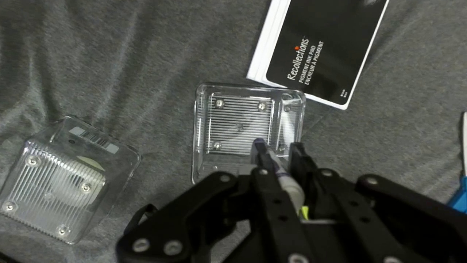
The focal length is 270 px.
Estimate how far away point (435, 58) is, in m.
0.322
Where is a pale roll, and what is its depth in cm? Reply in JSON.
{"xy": [71, 184], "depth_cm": 24.8}
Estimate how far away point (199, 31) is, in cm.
30.0
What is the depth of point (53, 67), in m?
0.296
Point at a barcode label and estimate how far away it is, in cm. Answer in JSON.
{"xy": [94, 140], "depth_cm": 29.5}
